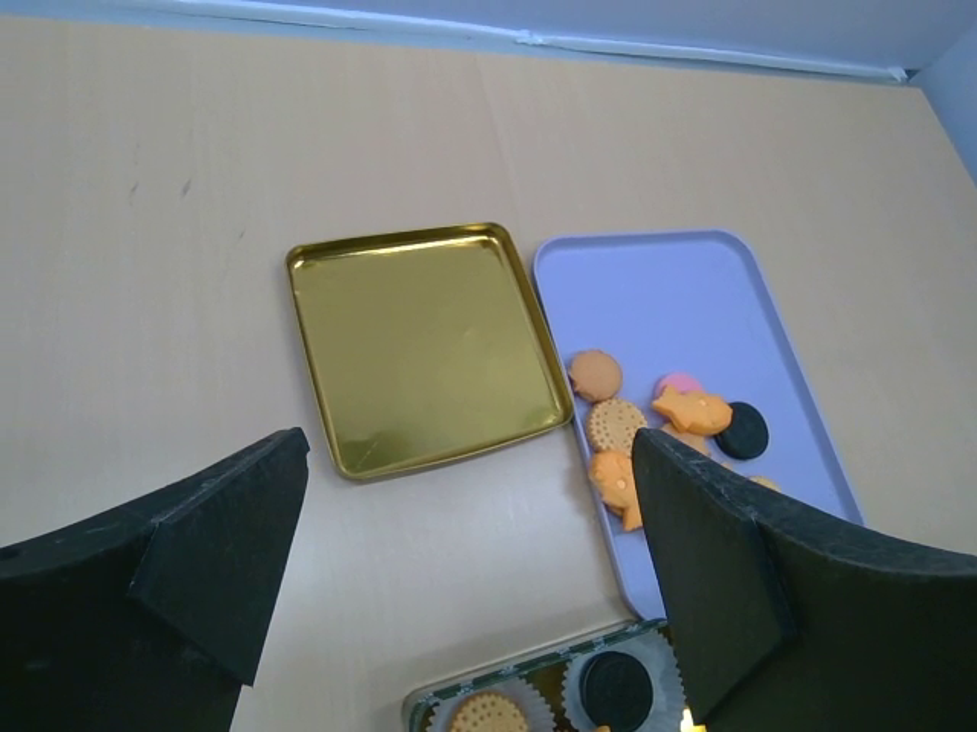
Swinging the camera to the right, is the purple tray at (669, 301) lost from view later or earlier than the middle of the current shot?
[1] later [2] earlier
1
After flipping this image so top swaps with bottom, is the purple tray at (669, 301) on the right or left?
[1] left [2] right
2
